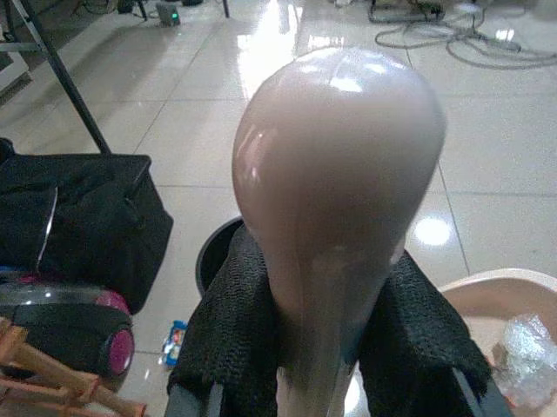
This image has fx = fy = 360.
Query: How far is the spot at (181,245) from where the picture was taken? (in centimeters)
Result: 97.1cm
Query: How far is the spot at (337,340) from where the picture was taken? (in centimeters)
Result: 6.4cm
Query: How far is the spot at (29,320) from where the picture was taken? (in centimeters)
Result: 57.7cm
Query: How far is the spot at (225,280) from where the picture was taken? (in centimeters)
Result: 6.9cm
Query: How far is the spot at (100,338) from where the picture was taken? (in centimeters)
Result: 66.8cm
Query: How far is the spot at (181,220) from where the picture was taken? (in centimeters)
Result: 103.4cm
